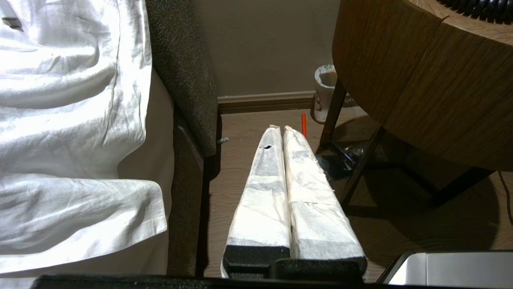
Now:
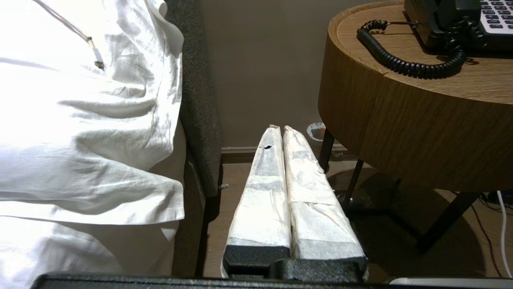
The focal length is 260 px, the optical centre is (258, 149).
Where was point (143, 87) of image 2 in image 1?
[93, 50]
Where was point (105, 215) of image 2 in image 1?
[56, 249]
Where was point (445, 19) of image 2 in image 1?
out of view
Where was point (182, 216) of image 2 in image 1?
[164, 228]
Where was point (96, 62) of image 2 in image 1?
[5, 19]
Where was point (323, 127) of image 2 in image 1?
[333, 70]
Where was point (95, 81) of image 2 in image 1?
[5, 53]
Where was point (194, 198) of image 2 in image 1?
[189, 164]
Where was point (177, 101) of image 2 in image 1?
[146, 64]
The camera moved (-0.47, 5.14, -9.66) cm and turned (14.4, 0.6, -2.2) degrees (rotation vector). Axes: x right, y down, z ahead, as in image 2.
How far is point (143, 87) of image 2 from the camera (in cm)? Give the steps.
In image 1: (93, 50)
Lens distortion: small
Without the rotation = (93, 50) rotated by (-14.4, -0.6, 2.2) degrees = (102, 113)
Disparity in x = 102 − 143 = -41 px
Pixels from centre = 102 − 258 = -156 px
Depth = (focal length × move right − pixels from centre × move ahead) / disparity = (260 × (-0.47) − (-156) × (-9.66)) / (-41) = (-122.2 − 1506.96) / (-41) = -1629.16 / (-41) = 39.7 cm
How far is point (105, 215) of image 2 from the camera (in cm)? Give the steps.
In image 1: (56, 249)
Lens distortion: small
Without the rotation = (56, 249) rotated by (-14.4, -0.6, 2.2) degrees = (17, 326)
Disparity in y = 326 − 215 = 111 px
Pixels from centre = 326 − 149 = 177 px
Depth = (focal length × move down − pixels from centre × move ahead) / disparity = (260 × 5.14 − 177 × (-9.66)) / 111 = (1336.4 − (-1709.82)) / 111 = 3046.22 / 111 = 27.4 cm
